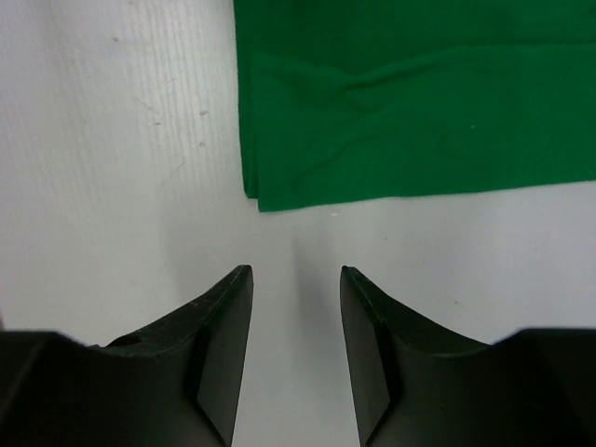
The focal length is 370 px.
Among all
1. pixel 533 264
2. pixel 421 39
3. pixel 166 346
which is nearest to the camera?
pixel 166 346

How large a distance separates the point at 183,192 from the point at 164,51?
0.253 feet

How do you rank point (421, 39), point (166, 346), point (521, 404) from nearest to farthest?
point (521, 404) → point (166, 346) → point (421, 39)

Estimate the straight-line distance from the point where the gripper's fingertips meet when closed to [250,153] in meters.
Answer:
0.086

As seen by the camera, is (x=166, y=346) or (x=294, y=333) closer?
(x=166, y=346)

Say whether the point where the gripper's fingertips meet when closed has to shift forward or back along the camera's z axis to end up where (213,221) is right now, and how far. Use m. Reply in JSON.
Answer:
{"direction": "forward", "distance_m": 0.068}

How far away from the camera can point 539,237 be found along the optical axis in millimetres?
223

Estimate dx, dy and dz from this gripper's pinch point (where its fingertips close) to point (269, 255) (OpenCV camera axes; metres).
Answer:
(-0.015, 0.000, 0.073)

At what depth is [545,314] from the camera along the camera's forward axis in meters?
0.234

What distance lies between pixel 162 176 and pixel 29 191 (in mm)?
79

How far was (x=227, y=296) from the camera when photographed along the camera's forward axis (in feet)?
0.348

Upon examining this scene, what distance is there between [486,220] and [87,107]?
0.790 ft

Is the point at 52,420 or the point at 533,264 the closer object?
the point at 52,420

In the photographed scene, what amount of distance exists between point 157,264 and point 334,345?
12.2cm

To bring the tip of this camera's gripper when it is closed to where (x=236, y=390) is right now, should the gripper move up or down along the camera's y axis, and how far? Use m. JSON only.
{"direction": "down", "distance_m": 0.033}

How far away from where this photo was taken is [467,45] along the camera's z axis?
197 mm

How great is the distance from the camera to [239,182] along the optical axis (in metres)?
0.213

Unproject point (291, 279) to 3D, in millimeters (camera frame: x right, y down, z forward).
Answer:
(-2, 35, 226)

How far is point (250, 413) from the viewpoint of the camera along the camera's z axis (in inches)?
9.61

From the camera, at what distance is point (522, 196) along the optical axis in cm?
21.8

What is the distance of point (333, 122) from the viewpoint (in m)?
0.203

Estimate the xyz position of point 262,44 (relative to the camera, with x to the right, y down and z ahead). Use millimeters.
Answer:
(-17, -95, 194)

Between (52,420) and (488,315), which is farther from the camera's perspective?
(488,315)

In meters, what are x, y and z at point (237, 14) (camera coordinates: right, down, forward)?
(-0.030, -0.109, 0.192)

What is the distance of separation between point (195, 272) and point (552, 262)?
222 mm

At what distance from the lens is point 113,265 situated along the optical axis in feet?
0.727

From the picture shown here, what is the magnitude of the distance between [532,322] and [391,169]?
0.140 metres
